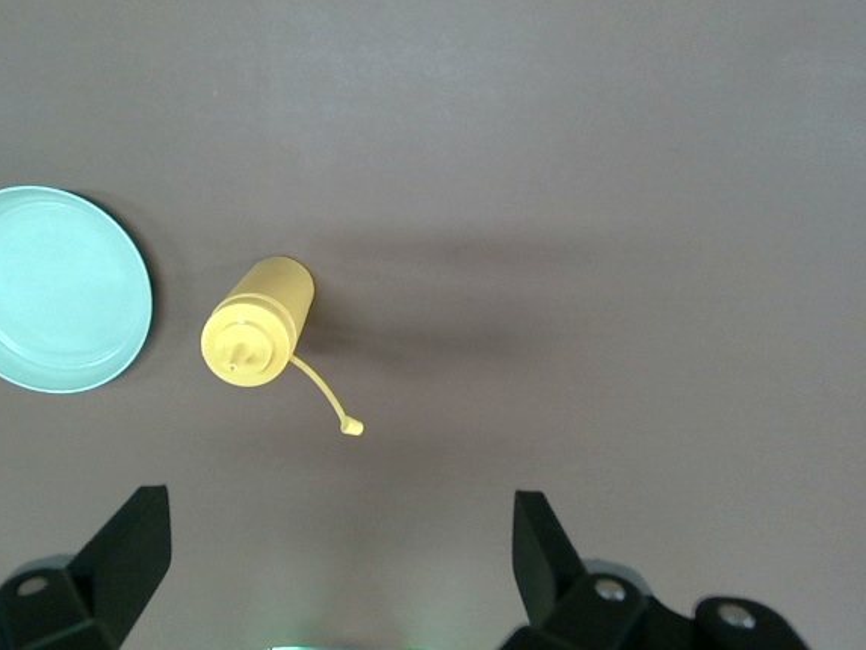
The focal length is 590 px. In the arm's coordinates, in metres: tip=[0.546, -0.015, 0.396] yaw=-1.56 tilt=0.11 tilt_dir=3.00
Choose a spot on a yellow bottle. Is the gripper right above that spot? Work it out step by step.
Yellow bottle: at (250, 336)
Going straight down, the gripper lands at: (377, 258)
Gap right in the image ≈ -0.083 m
Gap up in the image ≈ -0.023 m
Image right, in the arm's axes = (cos(yaw), sin(yaw)) = (cos(-1.56), sin(-1.56)) = (0.011, -1.000)
Image up, in the arm's axes = (-sin(yaw), cos(yaw)) = (1.000, 0.011)
Move = gap right · image right + gap up · image up = -0.083 · (0.011, -1.000) + (-0.023) · (1.000, 0.011) = (-0.024, 0.083) m
Target = tip + move = (0.546, -0.015) + (-0.024, 0.083) = (0.522, 0.068) m
Length of the move = √((-0.024)² + 0.083²) = 0.086 m
Lined up (within 0.02 m)? 0.086 ≥ 0.02, so no
